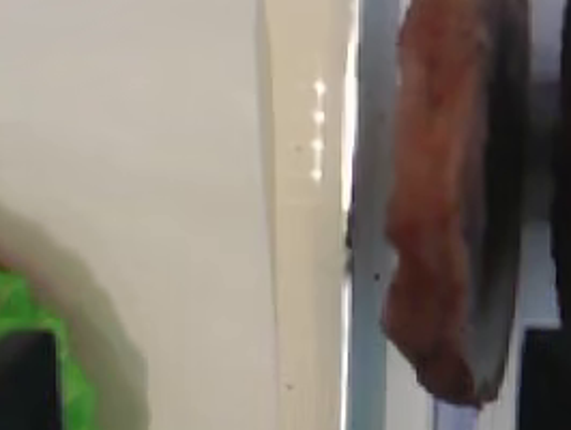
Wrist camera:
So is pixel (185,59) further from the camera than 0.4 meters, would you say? nope
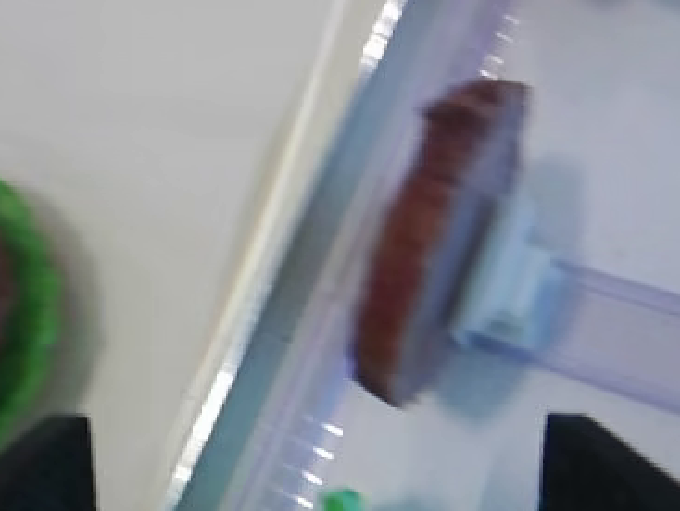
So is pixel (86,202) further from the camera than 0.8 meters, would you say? nope
